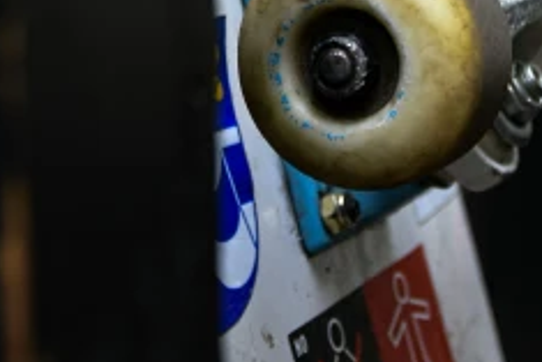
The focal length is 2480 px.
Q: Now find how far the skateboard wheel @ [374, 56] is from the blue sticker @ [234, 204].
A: Between the blue sticker @ [234, 204] and the skateboard wheel @ [374, 56], the distance is 7.3 centimetres.
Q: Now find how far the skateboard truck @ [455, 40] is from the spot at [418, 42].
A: Between the spot at [418, 42] and the skateboard truck @ [455, 40], the distance is 0.8 centimetres.
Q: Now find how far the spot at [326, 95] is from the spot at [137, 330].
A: Between the spot at [137, 330] and the spot at [326, 95], the distance is 11.8 centimetres.
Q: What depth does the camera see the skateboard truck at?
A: The estimated depth of the skateboard truck from the camera is 51.3 centimetres.
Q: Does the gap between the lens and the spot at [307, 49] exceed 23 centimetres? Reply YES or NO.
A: YES.
